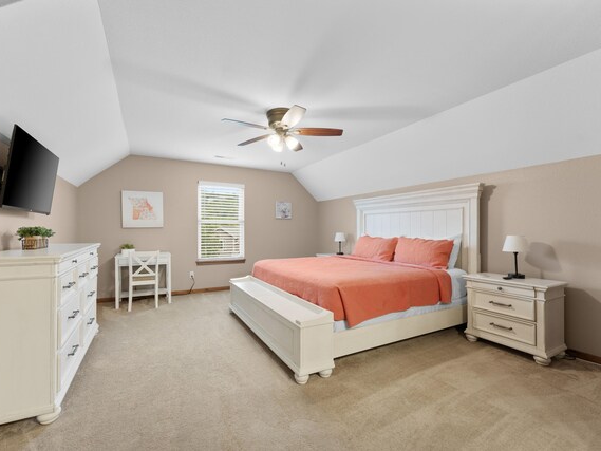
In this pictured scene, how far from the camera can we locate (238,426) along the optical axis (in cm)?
167

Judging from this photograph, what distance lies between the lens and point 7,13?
1284mm

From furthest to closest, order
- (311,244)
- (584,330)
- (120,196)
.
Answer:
(311,244), (120,196), (584,330)

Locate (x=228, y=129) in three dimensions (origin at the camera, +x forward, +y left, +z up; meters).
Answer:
(3.47, 0.90, 1.19)

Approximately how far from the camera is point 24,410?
158cm

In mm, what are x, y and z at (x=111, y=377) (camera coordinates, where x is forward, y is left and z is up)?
(2158, 1495, -1199)

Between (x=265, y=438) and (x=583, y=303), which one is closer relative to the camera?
(x=265, y=438)

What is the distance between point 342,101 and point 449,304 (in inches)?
96.3

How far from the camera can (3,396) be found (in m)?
1.53

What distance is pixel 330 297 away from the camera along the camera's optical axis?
7.96 feet

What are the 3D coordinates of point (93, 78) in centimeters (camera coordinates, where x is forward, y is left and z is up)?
(211, 160, 113)

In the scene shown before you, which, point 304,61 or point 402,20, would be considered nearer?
point 402,20

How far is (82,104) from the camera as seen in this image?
7.62ft

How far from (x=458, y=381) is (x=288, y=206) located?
4.41 m

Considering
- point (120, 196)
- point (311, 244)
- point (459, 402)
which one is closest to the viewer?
point (459, 402)

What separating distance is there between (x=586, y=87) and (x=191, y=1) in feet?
9.46

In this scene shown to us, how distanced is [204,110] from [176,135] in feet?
3.20

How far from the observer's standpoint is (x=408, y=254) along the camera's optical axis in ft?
12.4

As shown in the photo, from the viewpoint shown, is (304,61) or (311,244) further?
(311,244)

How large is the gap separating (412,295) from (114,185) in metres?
4.63

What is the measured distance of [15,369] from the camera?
155 centimetres

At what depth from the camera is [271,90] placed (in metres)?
2.52

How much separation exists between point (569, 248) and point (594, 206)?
42cm
